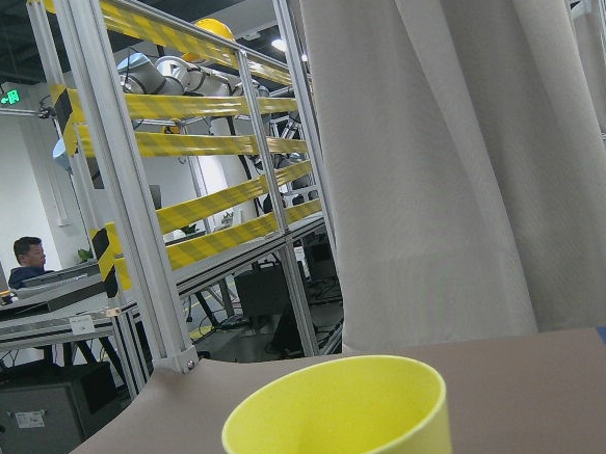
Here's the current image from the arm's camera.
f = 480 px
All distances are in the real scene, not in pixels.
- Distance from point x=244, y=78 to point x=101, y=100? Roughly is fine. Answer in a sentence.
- They're about 185cm apart.
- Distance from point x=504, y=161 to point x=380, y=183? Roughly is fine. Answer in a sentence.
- They're about 24cm apart.
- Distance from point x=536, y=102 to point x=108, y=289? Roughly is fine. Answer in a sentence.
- They're about 111cm apart.
